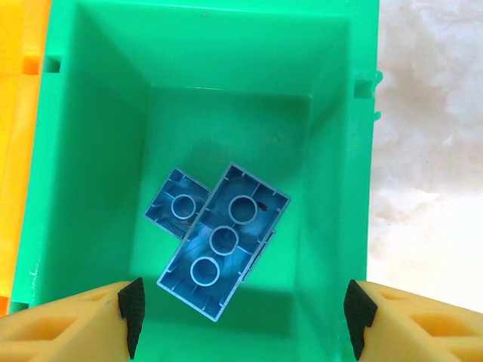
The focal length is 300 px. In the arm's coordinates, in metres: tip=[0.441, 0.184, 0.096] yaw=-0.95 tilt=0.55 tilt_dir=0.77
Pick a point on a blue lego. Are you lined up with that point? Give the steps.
Blue lego: pixel (227, 237)
Going straight down, the gripper lands at: (250, 272)
Offset right in the image ≈ -0.010 m
Offset up in the image ≈ 0.015 m
Image right, in the arm's axes = (cos(yaw), sin(yaw)) = (cos(-0.95), sin(-0.95)) = (0.582, -0.813)
Image up, in the arm's axes = (-sin(yaw), cos(yaw)) = (0.813, 0.582)
Move = offset right × image right + offset up × image up = -0.010 × (0.582, -0.813) + 0.015 × (0.813, 0.582) = (0.006, 0.017) m
Target = tip + move = (0.441, 0.184) + (0.006, 0.017) = (0.447, 0.201) m
Distance to move = √(0.006² + 0.017²) = 0.018 m
Lined up (within 0.02 m)? 0.018 < 0.02, so yes
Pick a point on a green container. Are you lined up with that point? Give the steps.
Green container: pixel (197, 86)
Going straight down, the gripper lands at: (250, 272)
Offset right in the image ≈ -0.034 m
Offset up in the image ≈ 0.102 m
Image right, in the arm's axes = (cos(yaw), sin(yaw)) = (cos(-0.95), sin(-0.95)) = (0.582, -0.813)
Image up, in the arm's axes = (-sin(yaw), cos(yaw)) = (0.813, 0.582)
Move = offset right × image right + offset up × image up = -0.034 × (0.582, -0.813) + 0.102 × (0.813, 0.582) = (0.063, 0.087) m
Target = tip + move = (0.441, 0.184) + (0.063, 0.087) = (0.504, 0.271) m
Distance to move = √(0.063² + 0.087²) = 0.107 m
Lined up (within 0.02 m)? 0.107 ≥ 0.02, so no
